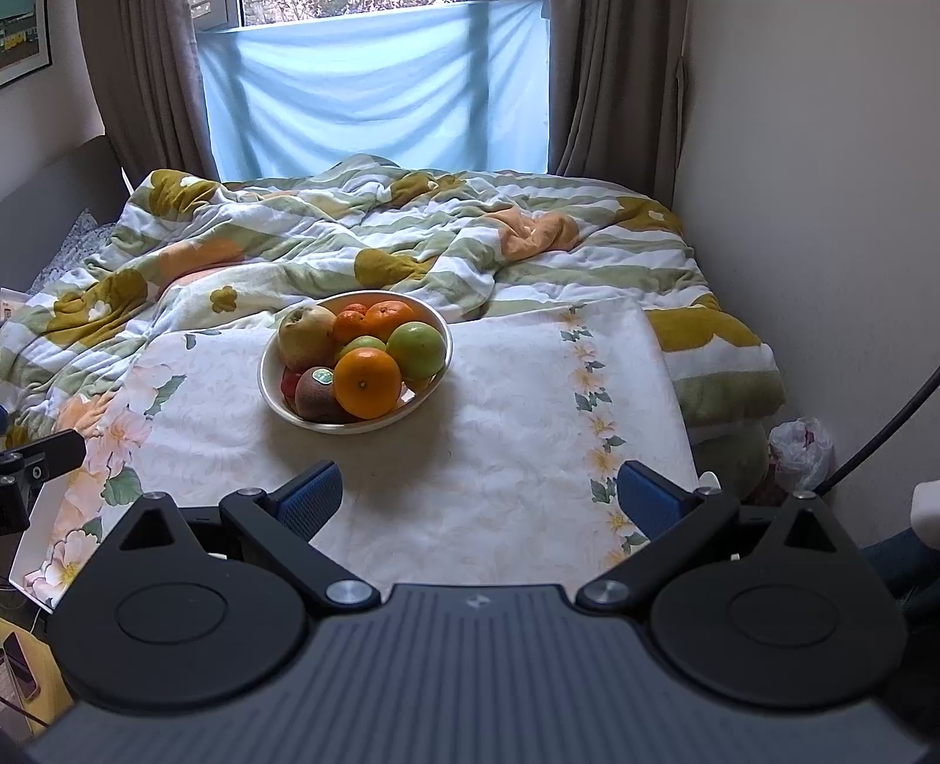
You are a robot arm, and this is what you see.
1. The white plastic bag @ (802, 449) doesn't move, so does the orange @ (367, 382) have to travel farther from the camera or closer to the camera to get to it?
A) closer
B) farther
B
2. Is the orange @ (367, 382) wider than a width of 2 centimeters?
A) Yes
B) No
A
3. I'm trying to figure out the layout here. Is the bowl @ (271, 377) on the left or the right of the white plastic bag @ (802, 449) in the photo?
A) left
B) right
A
4. Across the image, toward the white plastic bag @ (802, 449), which way does the orange @ (367, 382) need to go? Left or right?
A) left
B) right
B
5. Thinking about the white plastic bag @ (802, 449), would the bowl @ (271, 377) need to go farther away from the camera or closer to the camera to end up in the same spot?
A) closer
B) farther
B
